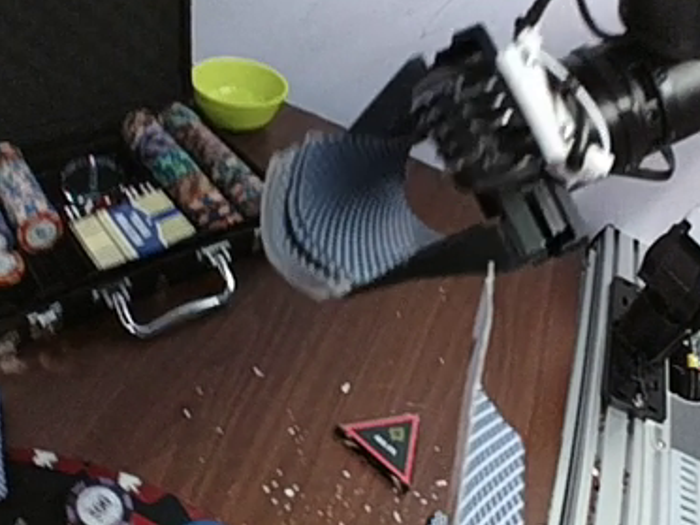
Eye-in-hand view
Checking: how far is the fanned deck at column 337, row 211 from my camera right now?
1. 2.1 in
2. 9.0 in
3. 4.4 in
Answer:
2. 9.0 in
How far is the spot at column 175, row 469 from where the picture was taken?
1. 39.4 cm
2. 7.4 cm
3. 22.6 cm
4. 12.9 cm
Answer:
1. 39.4 cm
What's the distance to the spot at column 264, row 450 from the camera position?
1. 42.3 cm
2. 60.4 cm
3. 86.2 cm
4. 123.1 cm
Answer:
1. 42.3 cm
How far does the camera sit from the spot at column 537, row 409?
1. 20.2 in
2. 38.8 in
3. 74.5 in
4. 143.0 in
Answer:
1. 20.2 in
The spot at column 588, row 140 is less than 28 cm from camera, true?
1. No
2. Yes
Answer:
2. Yes
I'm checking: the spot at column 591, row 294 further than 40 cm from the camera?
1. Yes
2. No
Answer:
1. Yes
